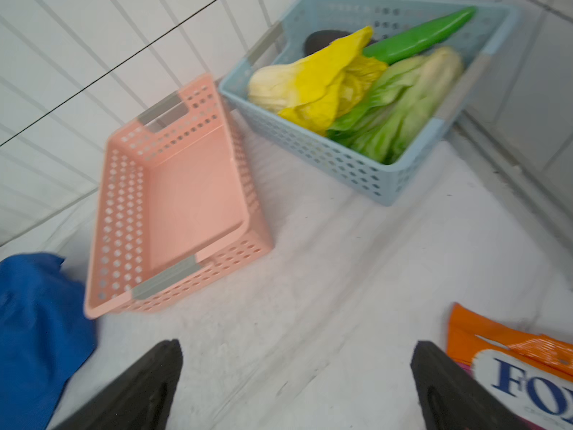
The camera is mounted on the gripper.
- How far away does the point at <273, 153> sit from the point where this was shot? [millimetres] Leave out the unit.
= 384
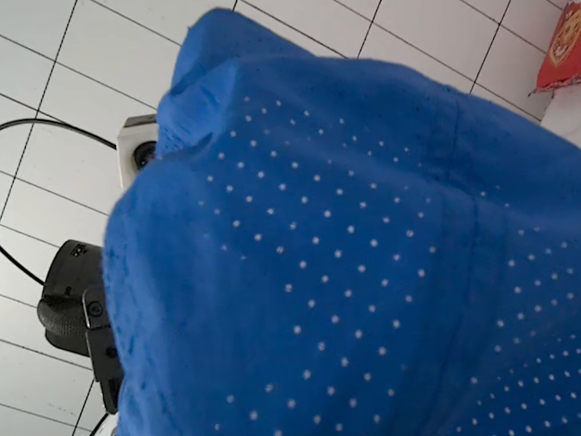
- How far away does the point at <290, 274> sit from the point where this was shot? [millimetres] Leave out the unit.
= 93
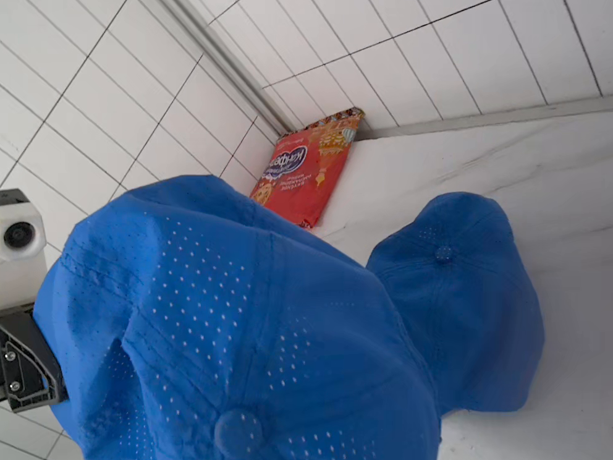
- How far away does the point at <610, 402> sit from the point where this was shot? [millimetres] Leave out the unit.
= 387
